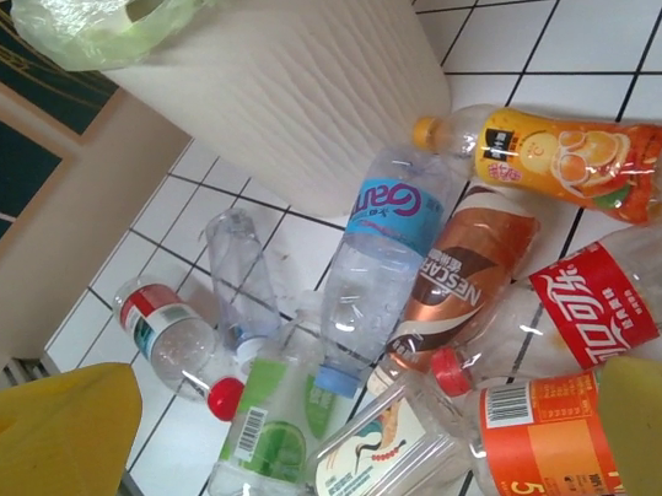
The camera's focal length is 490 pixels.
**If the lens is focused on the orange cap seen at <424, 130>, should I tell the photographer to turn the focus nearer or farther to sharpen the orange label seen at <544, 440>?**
Nearer

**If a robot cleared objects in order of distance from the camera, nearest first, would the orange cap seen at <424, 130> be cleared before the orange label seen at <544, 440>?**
No

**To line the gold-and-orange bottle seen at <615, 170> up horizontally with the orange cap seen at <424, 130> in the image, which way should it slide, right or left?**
Left

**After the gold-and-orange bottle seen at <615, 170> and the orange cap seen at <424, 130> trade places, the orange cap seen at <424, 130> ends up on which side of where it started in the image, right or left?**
Right

